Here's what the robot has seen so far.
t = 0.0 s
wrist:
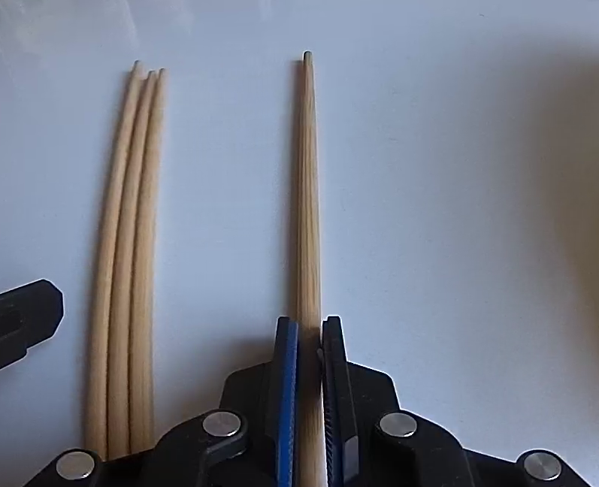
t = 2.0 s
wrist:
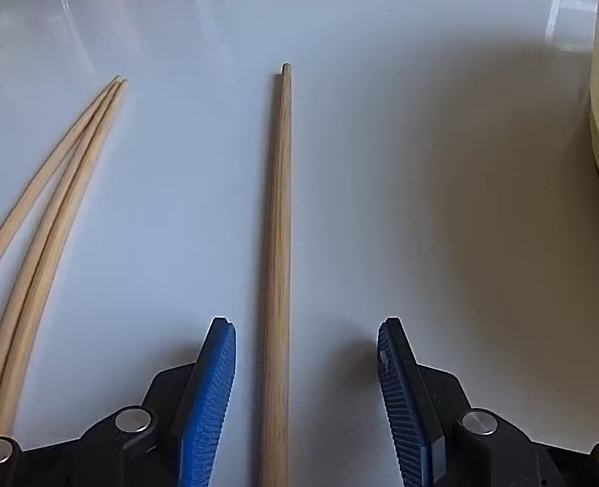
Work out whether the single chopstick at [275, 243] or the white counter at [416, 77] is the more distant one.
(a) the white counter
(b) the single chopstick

a

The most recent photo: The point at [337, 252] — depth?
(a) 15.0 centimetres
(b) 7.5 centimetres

a

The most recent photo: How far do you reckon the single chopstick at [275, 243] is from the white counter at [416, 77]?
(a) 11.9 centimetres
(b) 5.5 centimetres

a

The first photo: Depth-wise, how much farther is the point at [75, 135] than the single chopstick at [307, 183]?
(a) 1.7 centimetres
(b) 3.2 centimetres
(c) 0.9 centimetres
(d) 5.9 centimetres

b

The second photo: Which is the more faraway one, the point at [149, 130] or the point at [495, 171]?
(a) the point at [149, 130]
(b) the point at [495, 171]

a

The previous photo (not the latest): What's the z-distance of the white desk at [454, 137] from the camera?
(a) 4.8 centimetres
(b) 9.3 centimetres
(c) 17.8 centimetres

c

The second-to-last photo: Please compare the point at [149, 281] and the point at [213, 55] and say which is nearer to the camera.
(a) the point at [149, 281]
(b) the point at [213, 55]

a

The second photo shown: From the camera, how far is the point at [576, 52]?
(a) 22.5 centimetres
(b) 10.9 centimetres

a

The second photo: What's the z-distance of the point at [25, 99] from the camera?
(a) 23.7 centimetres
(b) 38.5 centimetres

a

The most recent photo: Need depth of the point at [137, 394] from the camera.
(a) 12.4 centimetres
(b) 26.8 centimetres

a

